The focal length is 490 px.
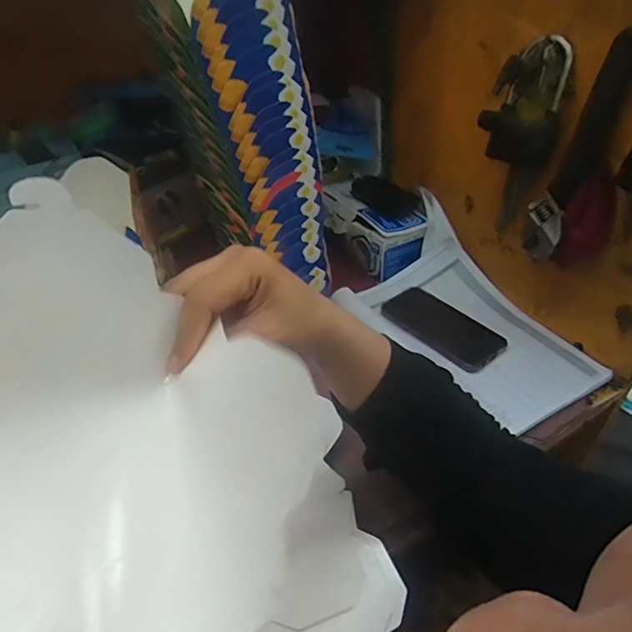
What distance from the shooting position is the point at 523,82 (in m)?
0.525

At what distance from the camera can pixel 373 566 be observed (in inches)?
16.14

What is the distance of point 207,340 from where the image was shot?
30.4 cm

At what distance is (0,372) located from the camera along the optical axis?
25.3 cm

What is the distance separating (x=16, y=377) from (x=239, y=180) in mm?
278

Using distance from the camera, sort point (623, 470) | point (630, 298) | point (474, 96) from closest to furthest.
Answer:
1. point (630, 298)
2. point (474, 96)
3. point (623, 470)

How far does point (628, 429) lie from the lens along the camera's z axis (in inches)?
50.62

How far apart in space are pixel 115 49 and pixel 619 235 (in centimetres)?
68.8

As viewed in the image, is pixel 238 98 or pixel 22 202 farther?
pixel 238 98

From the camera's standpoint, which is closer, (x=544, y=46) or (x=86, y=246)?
(x=86, y=246)

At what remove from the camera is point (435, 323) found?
2.177 ft

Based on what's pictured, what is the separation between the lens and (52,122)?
0.753 meters

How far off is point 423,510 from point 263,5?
1.573ft

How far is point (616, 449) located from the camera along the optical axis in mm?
1231

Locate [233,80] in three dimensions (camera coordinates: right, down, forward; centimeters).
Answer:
(-6.9, -19.9, 41.2)

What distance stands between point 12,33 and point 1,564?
2.350 feet

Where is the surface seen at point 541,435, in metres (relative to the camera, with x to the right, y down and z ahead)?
(0.250, 0.133, 0.540)

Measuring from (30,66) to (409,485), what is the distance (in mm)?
763

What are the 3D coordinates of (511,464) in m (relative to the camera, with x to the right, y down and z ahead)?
(0.185, 0.141, 0.461)

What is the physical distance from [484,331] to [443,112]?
30.9 cm

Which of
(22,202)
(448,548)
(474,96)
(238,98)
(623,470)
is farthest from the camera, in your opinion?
(623,470)

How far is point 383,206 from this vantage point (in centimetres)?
76.3

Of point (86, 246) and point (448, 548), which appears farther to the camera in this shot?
point (448, 548)
